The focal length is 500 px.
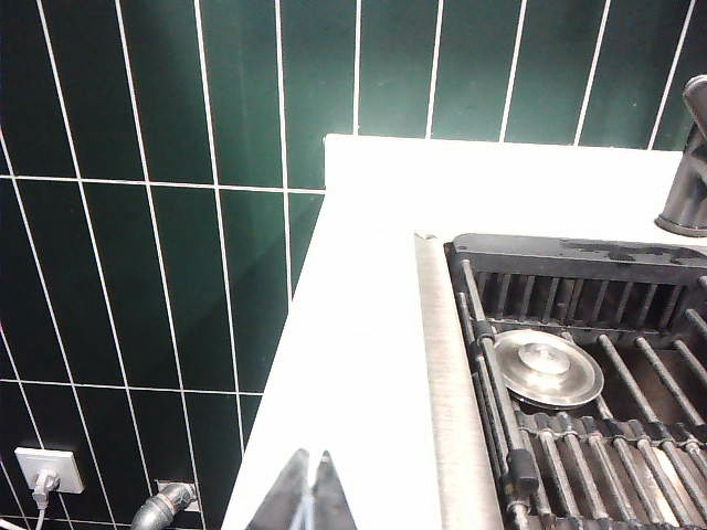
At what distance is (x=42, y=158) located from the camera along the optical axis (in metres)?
0.56

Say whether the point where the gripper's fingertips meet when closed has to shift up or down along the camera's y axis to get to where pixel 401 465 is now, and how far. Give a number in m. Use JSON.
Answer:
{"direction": "down", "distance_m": 0.051}

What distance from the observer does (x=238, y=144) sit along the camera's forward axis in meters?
0.54

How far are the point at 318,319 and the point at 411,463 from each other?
0.12 meters

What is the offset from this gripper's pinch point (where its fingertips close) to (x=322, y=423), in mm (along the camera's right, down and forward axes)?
(-11, 38, 149)

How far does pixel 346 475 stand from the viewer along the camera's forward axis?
217 millimetres

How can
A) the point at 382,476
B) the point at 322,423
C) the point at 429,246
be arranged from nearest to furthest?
the point at 382,476
the point at 322,423
the point at 429,246

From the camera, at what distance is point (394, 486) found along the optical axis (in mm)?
214

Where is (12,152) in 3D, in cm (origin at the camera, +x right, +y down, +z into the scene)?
(-38.8, -12.6, 55.7)

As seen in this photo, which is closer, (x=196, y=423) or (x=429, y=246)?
(x=429, y=246)

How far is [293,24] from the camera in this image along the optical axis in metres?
0.49

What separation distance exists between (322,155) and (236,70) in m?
0.12

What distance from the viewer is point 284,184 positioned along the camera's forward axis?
1.837 ft

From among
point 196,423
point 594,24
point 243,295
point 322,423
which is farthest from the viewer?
point 196,423

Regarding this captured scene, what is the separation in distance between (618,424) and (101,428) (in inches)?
27.67

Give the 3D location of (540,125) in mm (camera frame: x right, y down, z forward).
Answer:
(184, -146, 521)

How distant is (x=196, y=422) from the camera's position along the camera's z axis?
2.401 ft

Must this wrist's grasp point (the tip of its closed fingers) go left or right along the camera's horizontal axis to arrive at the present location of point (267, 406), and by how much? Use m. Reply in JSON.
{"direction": "left", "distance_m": 0.039}

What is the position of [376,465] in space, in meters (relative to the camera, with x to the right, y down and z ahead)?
(0.006, 0.088, 0.223)

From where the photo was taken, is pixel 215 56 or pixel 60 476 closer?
pixel 215 56

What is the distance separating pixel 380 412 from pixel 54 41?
502 mm

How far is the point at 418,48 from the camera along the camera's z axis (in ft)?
1.61

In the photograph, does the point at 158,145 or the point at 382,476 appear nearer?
the point at 382,476

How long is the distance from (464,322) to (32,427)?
28.31 inches

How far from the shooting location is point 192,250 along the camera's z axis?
602mm

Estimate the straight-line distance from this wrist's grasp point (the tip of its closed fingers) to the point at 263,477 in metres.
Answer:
0.14

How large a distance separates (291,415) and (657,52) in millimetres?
486
